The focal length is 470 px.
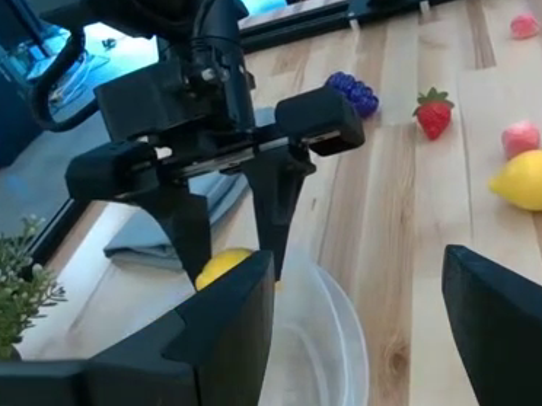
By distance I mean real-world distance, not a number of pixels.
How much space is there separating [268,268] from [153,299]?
35.8 centimetres

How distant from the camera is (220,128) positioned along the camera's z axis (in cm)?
28.8

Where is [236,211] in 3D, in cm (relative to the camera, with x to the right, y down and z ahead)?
(-3.3, 0.8, 48.0)

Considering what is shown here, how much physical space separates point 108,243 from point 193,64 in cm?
29.9

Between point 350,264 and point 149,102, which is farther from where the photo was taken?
point 350,264

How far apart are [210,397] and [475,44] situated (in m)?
0.590

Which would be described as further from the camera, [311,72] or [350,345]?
[311,72]

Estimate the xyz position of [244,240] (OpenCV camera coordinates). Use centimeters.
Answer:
(-2.4, 3.5, 44.2)

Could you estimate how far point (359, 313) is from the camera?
0.336 metres

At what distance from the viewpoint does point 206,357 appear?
6.2 centimetres

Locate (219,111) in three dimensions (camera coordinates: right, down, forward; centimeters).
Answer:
(-2.9, -5.3, 27.3)

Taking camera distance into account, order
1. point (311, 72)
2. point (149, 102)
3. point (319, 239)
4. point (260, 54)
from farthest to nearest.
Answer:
point (260, 54)
point (311, 72)
point (319, 239)
point (149, 102)

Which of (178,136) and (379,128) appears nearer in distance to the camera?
(178,136)

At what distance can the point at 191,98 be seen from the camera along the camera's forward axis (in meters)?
0.256

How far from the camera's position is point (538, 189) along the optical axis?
0.317 m

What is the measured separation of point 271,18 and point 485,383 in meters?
0.846

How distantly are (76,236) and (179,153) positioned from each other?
1.045 ft

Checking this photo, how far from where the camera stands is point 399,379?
11.36 inches

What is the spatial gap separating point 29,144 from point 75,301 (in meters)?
3.306

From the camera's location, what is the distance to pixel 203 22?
0.283m

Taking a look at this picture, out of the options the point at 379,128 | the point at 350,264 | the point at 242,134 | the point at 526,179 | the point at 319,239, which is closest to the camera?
the point at 242,134

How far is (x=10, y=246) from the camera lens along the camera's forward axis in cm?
32.2

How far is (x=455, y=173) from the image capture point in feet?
1.312
